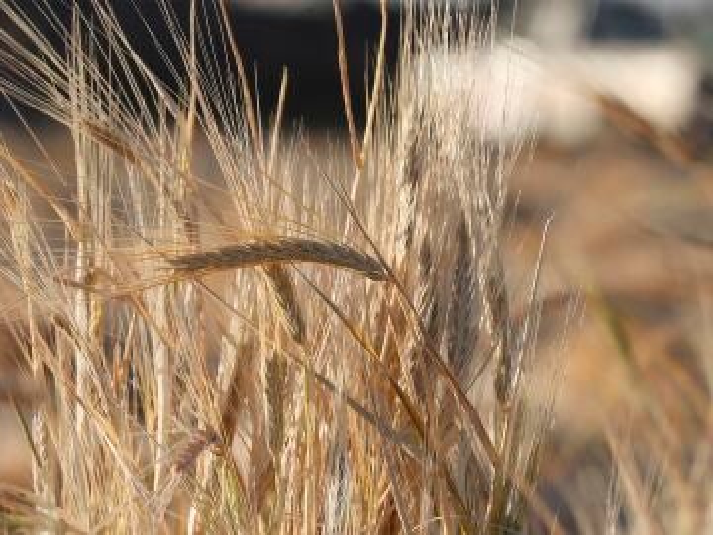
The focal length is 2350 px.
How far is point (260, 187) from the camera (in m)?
0.96
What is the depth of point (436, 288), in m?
0.96
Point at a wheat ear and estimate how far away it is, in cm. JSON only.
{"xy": [280, 256], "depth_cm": 87.6}
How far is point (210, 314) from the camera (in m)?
1.01
